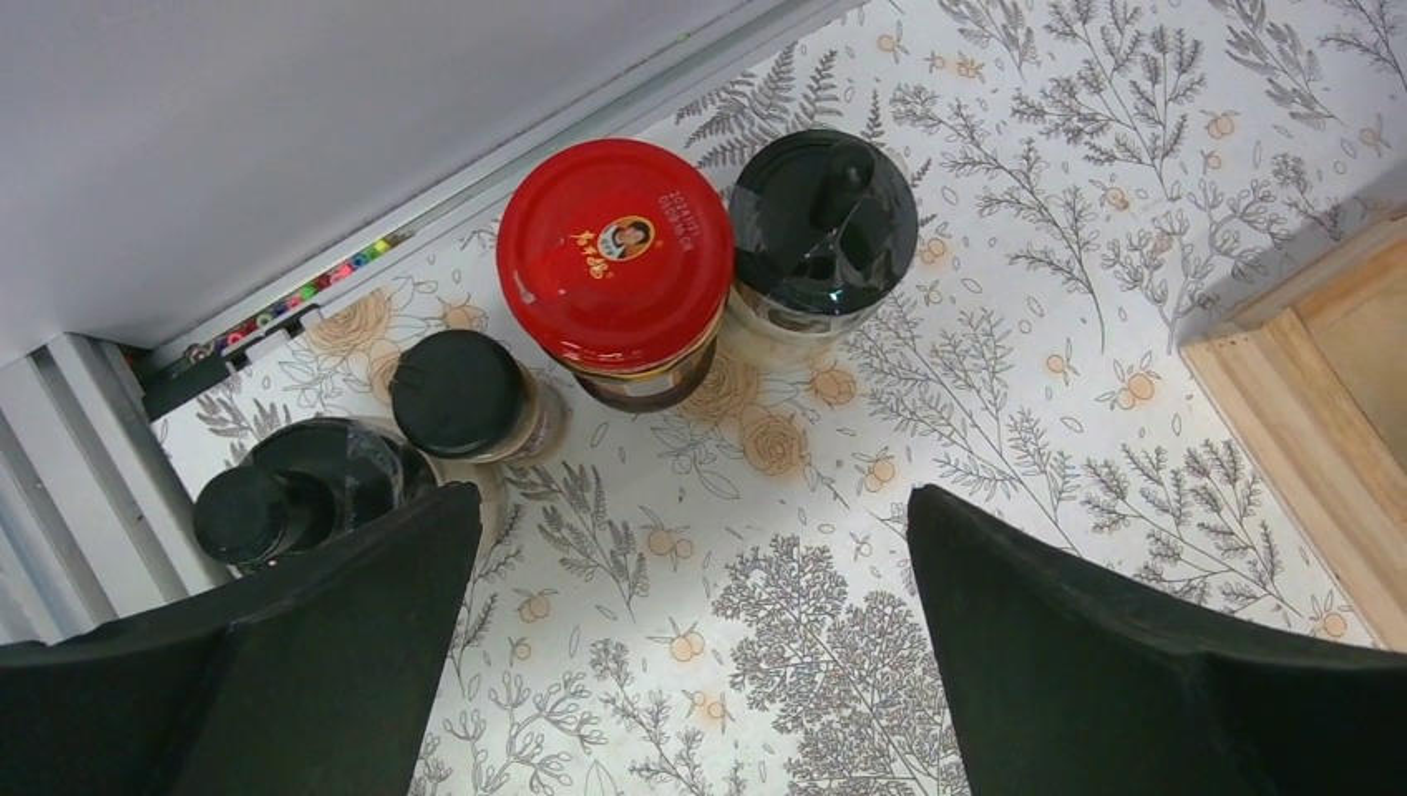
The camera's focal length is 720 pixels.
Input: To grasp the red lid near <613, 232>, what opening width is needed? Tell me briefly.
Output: Probably around 6.4 centimeters.
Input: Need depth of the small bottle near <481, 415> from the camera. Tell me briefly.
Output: 21.9 centimeters or so.
